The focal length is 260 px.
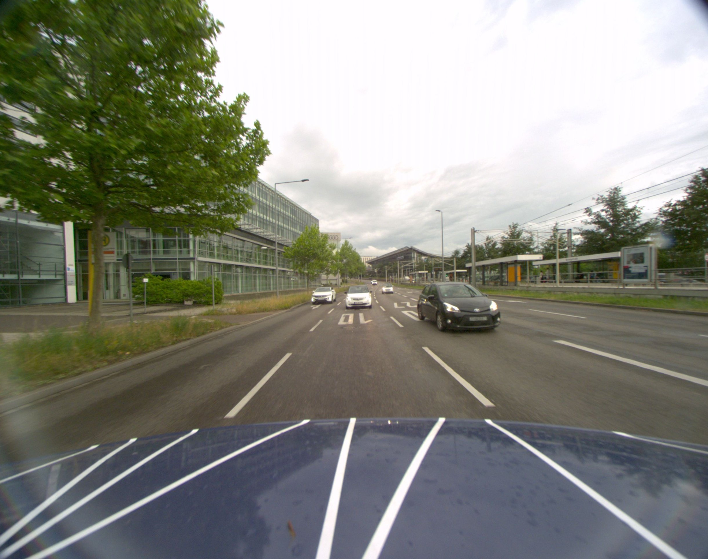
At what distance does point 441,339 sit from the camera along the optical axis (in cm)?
752

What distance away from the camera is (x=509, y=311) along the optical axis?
1285 centimetres

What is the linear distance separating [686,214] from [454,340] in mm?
38385

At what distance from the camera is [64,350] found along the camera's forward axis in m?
5.53

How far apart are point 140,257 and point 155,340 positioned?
89.8 ft

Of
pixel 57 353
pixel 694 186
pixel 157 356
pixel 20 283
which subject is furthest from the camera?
pixel 694 186

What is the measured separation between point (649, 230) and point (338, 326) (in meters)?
48.2

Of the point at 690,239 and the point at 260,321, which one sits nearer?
the point at 260,321

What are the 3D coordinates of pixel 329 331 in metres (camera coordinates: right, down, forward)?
(-0.89, 1.90, 9.46)

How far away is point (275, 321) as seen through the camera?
13292 millimetres

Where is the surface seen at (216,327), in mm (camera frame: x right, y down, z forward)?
(-5417, 1894, 10284)

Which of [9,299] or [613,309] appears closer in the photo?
[613,309]

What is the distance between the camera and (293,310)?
1914 centimetres

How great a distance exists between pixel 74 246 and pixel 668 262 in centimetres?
7296

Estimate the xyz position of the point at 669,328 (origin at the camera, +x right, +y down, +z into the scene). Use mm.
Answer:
(9150, 1429, 7628)

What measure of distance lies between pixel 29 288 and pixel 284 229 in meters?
45.2

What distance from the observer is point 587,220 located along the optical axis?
4137cm

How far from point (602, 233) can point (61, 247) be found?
6321 centimetres

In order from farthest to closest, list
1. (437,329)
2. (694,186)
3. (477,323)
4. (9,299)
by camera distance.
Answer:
(694,186) > (9,299) > (437,329) > (477,323)

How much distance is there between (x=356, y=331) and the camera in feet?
30.8

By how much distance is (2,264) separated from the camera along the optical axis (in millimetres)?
21983

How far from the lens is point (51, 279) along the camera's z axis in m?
22.9
